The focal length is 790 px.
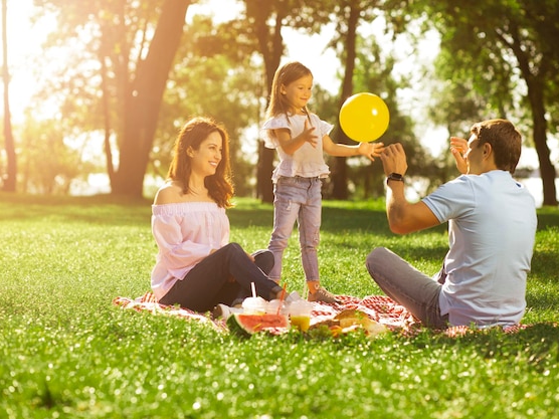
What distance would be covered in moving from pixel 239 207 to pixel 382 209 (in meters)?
4.43

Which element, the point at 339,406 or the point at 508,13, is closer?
the point at 339,406

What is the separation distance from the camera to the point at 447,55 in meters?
29.8

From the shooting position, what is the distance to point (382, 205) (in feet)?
82.9

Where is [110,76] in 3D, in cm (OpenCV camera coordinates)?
(-849, -665, 3942)

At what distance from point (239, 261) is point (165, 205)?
0.87 metres

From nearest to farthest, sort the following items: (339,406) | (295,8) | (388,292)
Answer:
1. (339,406)
2. (388,292)
3. (295,8)

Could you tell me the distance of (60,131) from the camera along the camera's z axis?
5314cm

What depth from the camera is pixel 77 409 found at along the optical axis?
3.51m

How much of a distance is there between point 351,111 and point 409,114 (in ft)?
145

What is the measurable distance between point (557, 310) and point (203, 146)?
3.31 m

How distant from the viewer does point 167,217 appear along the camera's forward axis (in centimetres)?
641

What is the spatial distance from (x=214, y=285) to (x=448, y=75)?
2594 cm

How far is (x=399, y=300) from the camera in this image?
5.87 metres

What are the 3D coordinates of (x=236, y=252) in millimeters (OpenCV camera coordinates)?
(-329, 333, 6059)

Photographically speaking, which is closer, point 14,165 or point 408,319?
point 408,319

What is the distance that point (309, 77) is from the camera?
7.45 m

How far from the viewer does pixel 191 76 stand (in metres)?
43.7

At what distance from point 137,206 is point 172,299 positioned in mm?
16344

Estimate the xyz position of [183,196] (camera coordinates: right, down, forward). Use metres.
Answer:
(-0.80, -0.11, 6.54)

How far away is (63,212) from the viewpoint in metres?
19.7

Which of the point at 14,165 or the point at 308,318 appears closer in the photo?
the point at 308,318

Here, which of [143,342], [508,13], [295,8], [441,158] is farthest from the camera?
[441,158]
